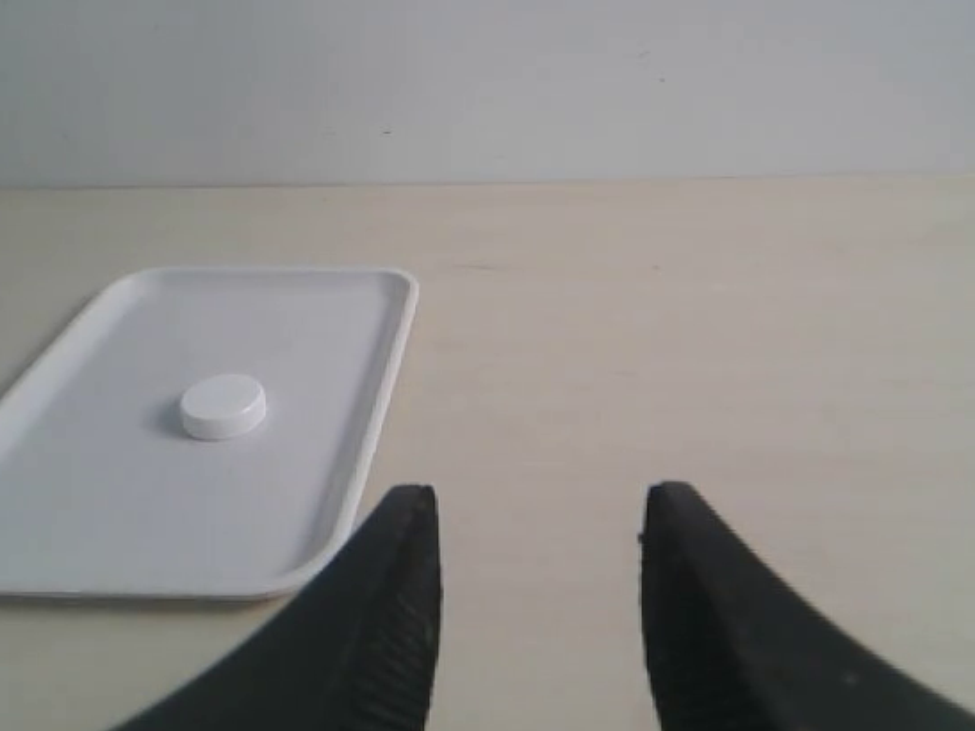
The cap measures 1.6 inches across.
